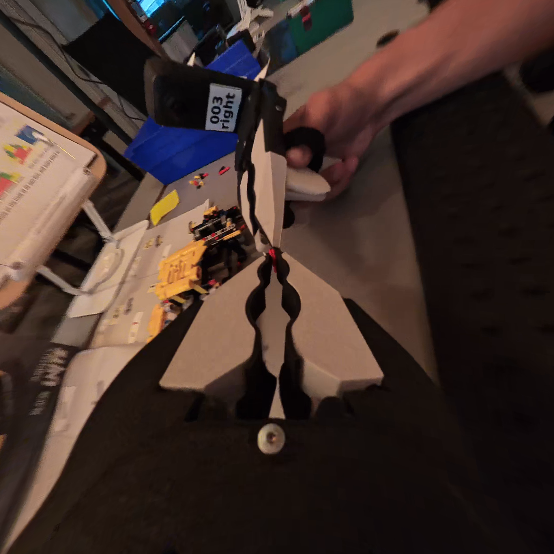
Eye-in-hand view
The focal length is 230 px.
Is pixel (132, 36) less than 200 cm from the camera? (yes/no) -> yes
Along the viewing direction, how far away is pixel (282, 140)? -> about 16.2 cm
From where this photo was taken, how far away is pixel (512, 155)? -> about 17.4 cm
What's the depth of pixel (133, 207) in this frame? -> about 63.2 cm
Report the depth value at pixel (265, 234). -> about 15.4 cm
